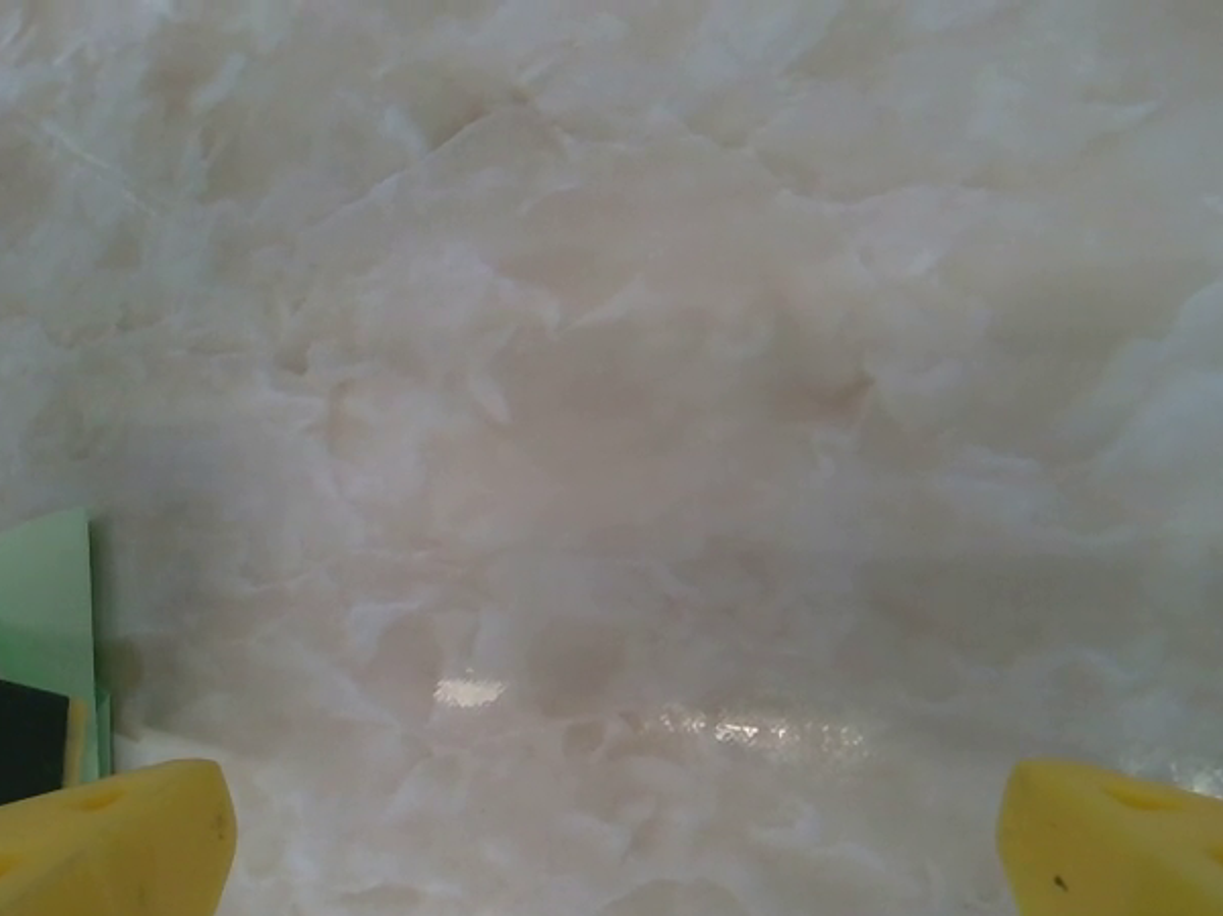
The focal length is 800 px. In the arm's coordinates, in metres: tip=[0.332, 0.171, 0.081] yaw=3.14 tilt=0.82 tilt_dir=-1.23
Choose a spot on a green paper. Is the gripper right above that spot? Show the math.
Green paper: pixel (27, 579)
Spot straight below the gripper: (742, 778)
Error right in the image ~ -0.215 m
Error up in the image ~ 0.056 m
Image right, in the arm's axes = (cos(yaw), sin(yaw)) = (cos(3.14), sin(3.14)) = (-1.000, 0.002)
Image up, in the arm's axes = (-sin(yaw), cos(yaw)) = (-0.002, -1.000)
Move = error right * image right + error up * image up = -0.215 * (-1.000, 0.002) + 0.056 * (-0.002, -1.000) = (0.215, -0.056) m
Goal = tip + move = (0.332, 0.171) + (0.215, -0.056) = (0.547, 0.115) m
Distance to move = sqrt(0.215**2 + (-0.056)**2) = 0.222 m
Lined up (within 0.02 m)? 0.222 >= 0.02, so no
